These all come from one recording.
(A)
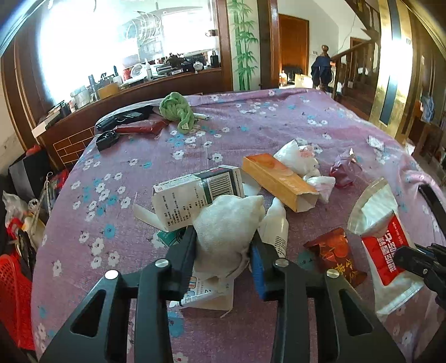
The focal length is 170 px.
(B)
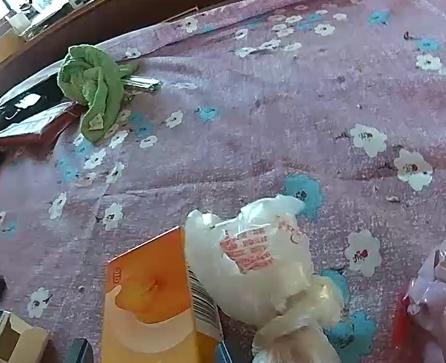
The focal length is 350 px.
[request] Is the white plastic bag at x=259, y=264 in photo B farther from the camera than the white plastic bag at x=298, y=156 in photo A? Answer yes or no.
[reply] No.
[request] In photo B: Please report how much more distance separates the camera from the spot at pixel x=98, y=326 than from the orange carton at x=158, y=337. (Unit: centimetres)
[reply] 4.3 centimeters.
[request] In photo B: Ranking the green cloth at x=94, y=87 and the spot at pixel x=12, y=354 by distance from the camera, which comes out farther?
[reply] The green cloth at x=94, y=87.
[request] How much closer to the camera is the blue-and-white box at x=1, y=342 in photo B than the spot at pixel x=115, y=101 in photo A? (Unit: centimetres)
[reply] 45.3 centimeters.
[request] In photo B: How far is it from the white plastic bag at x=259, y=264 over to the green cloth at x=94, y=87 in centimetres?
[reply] 29.5 centimeters.
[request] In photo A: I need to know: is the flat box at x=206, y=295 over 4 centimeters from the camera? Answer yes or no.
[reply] Yes.
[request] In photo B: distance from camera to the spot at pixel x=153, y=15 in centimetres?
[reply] 64.3 centimeters.
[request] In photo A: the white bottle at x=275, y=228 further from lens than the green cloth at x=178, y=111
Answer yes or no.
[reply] No.
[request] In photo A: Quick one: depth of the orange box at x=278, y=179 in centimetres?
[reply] 19.1 centimeters.
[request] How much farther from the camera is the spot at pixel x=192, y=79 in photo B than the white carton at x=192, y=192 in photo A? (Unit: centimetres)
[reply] 19.9 centimeters.
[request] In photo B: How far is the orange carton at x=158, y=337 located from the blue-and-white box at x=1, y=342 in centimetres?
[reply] 9.5 centimeters.
